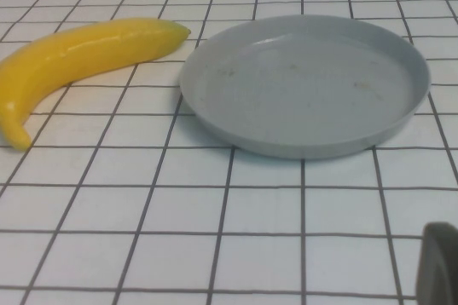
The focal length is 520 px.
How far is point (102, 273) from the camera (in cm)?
28.9
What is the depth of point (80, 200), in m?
0.335
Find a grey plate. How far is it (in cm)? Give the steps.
Location: (304, 78)
Edge pixels: (180, 86), (429, 86)
Span in the image = 429 - 180 = 249 px
Real span: about 18.9 cm
Distance from the camera = focal length * real span / span in the image = 520 * 18.9 / 249 = 39.5 cm
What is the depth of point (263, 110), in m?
0.395
